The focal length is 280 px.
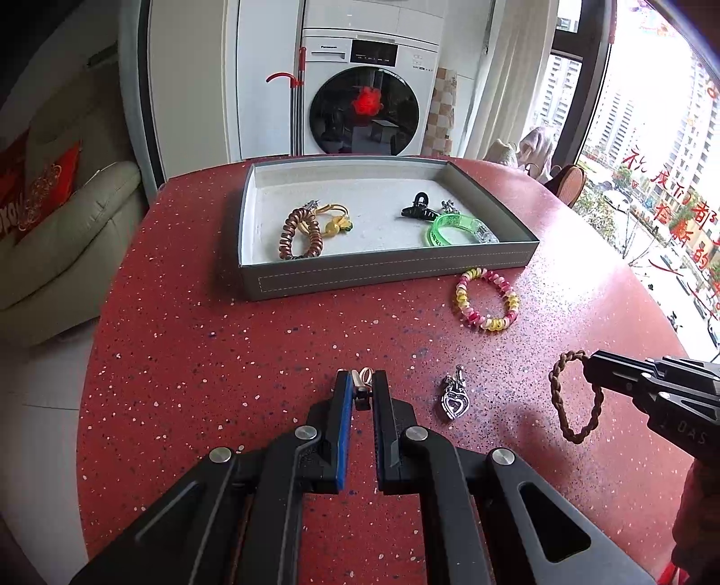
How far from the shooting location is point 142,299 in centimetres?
19.7

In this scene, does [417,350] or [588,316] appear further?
[588,316]

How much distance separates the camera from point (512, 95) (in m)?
0.789

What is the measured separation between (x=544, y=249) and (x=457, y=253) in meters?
0.183

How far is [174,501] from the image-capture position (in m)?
0.042

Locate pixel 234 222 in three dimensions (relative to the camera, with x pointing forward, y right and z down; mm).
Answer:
(277, -143, -96)

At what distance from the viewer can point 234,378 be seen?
0.163 meters

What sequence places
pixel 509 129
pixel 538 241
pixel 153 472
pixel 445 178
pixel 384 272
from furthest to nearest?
pixel 509 129, pixel 445 178, pixel 538 241, pixel 384 272, pixel 153 472

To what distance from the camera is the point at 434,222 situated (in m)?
0.272

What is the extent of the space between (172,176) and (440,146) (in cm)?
125.1

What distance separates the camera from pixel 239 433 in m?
0.141

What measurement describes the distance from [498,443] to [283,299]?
18.7 cm

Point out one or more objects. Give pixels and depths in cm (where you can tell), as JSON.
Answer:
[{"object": "pink-yellow spiral bracelet", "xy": [486, 299]}, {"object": "washing machine", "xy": [369, 95], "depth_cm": 93.2}, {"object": "green bangle", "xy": [459, 230]}, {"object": "grey tray", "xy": [383, 269], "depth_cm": 21.6}, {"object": "red speckled table", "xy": [225, 351], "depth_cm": 17.5}, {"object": "brown braided band", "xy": [574, 396]}]

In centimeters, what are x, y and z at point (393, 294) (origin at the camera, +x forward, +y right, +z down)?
(22.4, 2.5, -1.1)

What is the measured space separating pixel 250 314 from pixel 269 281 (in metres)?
0.030

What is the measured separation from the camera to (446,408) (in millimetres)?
158

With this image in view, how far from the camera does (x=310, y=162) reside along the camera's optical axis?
32.4 cm

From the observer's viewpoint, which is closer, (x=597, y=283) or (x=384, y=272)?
(x=384, y=272)
